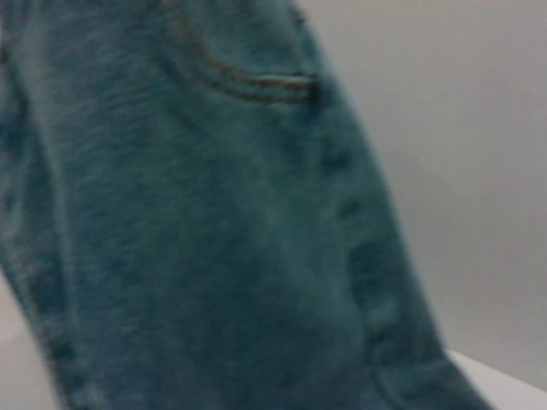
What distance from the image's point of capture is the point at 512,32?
0.262m

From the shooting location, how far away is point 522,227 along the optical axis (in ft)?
0.968

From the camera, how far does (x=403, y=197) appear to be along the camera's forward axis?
0.338m

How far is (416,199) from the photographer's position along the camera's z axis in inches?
13.11

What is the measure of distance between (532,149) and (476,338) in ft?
0.441

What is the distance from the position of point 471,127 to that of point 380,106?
0.058 meters

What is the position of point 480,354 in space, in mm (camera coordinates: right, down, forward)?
(133, 98, 345)

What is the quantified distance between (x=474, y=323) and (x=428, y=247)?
5.7 cm

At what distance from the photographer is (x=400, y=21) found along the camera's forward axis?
0.977 ft

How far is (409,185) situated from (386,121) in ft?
0.143

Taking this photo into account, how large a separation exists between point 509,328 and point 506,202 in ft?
0.274

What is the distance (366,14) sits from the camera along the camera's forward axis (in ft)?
1.016

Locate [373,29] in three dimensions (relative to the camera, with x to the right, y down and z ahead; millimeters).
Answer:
(56, -105, 310)

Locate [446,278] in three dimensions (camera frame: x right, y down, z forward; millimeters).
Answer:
(109, 48, 340)

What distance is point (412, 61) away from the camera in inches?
11.85

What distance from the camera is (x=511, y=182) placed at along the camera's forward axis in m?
0.290

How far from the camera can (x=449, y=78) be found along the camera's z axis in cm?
29.1

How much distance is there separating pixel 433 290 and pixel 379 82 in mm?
143
